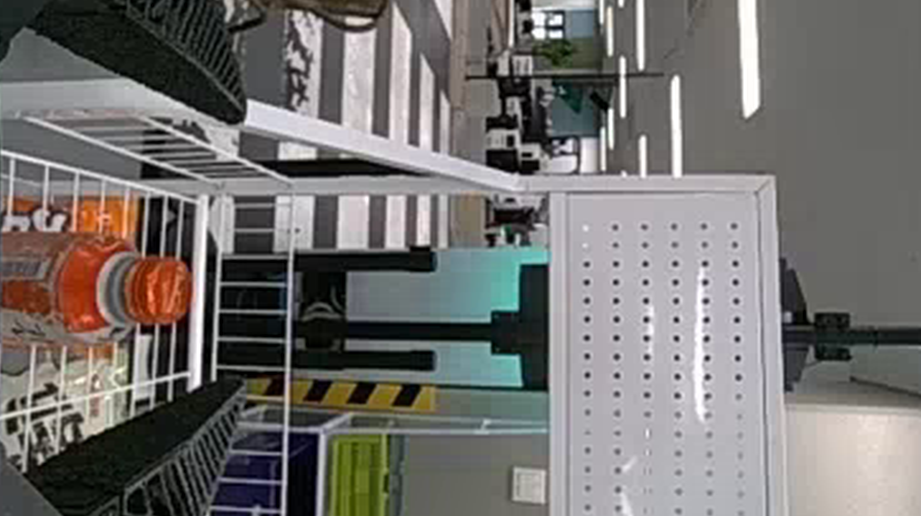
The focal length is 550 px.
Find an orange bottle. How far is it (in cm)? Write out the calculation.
Location: (85, 288)
Edges: (95, 235), (95, 344)
Apparent size = 344 - 235 = 109 px
Physical size ≈ 6.2 cm
Distance = focal length * physical size / apparent size = 550 * 6.2 / 109 = 31.3 cm
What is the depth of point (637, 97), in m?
6.287
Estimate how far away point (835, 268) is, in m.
2.714
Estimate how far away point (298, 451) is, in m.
1.827
